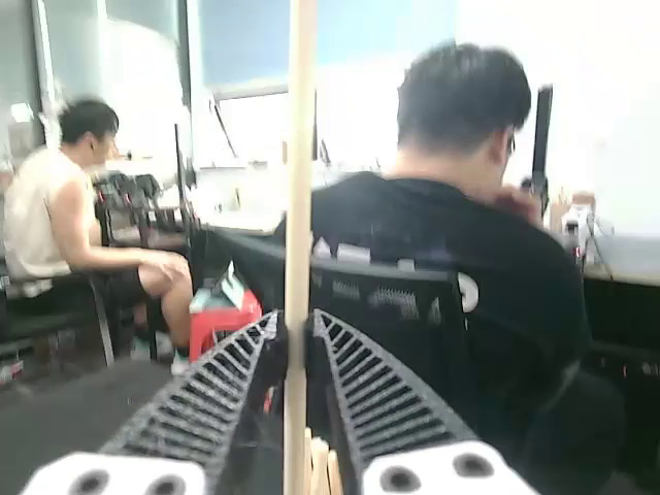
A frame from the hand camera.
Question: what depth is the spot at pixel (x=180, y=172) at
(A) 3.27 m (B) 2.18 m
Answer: B

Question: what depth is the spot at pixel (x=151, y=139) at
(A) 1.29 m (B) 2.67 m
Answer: B

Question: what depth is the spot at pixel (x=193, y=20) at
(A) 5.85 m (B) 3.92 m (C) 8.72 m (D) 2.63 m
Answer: D

